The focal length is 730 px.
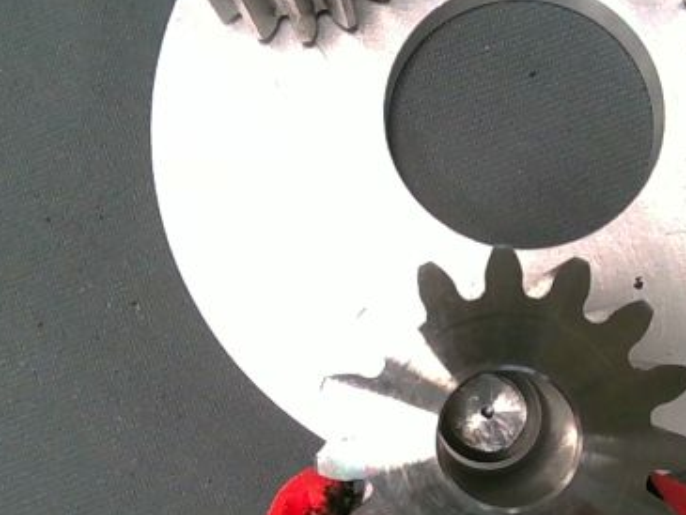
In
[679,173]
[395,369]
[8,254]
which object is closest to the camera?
[395,369]

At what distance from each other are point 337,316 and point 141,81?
0.060 m

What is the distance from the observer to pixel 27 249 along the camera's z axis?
14.4 centimetres

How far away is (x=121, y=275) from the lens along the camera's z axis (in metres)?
0.140

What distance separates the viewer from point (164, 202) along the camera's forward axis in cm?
13.4

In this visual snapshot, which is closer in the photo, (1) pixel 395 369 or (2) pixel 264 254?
(1) pixel 395 369

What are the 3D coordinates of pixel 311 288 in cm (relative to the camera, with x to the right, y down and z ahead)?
(-0.5, 0.6, 12.8)

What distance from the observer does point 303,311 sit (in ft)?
0.419

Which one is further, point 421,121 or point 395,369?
point 421,121

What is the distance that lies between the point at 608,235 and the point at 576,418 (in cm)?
5.4

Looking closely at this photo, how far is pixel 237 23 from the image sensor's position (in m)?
0.137

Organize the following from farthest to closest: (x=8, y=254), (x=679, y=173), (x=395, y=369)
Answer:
(x=8, y=254), (x=679, y=173), (x=395, y=369)

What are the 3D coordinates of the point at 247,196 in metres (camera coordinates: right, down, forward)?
(-0.016, -0.010, 0.132)

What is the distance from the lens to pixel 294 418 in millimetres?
131

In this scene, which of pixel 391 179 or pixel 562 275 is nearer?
pixel 562 275

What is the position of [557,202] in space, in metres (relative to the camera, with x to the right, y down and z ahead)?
(0.039, -0.010, 0.131)

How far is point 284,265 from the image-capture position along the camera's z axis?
12.9 centimetres

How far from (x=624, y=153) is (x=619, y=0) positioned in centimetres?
2.7

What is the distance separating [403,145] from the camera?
0.448ft

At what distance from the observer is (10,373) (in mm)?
141

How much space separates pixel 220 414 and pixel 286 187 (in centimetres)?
4.3

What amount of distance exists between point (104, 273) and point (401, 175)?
0.190 ft

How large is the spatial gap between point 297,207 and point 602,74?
0.061m
